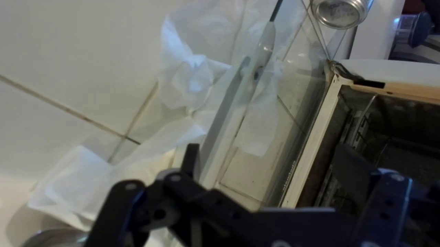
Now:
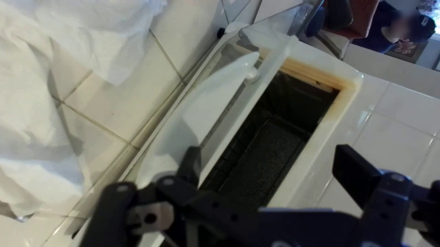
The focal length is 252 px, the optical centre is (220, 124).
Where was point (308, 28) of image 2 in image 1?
[413, 38]
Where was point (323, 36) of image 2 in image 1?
[431, 41]
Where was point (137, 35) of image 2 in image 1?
[274, 105]
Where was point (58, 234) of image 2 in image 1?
out of view
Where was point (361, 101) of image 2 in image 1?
out of view
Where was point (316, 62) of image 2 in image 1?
out of view
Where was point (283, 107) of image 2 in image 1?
[412, 130]
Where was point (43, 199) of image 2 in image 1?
out of view
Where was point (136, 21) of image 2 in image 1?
[272, 92]
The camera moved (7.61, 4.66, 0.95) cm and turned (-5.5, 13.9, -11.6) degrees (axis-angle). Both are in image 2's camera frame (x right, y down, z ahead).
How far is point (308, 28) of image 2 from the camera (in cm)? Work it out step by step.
In image 1: (413, 38)
Lens distortion: small
Corrected for the turn = (413, 38) rotated by (5.5, -13.9, 11.6) degrees = (347, 55)
Shift in x = 347 - 308 = 39 px
Pixels from centre = 347 - 220 = 127 px
Depth = (focal length * move right - pixels from centre * move ahead) / shift = (252 * 7.61 - 127 * 0.95) / 39 = (1917.72 - 120.65) / 39 = 1797.07 / 39 = 46.1 cm
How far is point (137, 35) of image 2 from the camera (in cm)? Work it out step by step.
In image 1: (274, 105)
Lens distortion: small
Corrected for the turn = (274, 105) rotated by (5.5, -13.9, 11.6) degrees = (218, 86)
Shift in x = 218 - 137 = 81 px
Pixels from centre = 218 - 220 = -2 px
Depth = (focal length * move right - pixels from centre * move ahead) / shift = (252 * 7.61 - (-2) * 0.95) / 81 = (1917.72 - (-1.9)) / 81 = 1919.62 / 81 = 23.7 cm
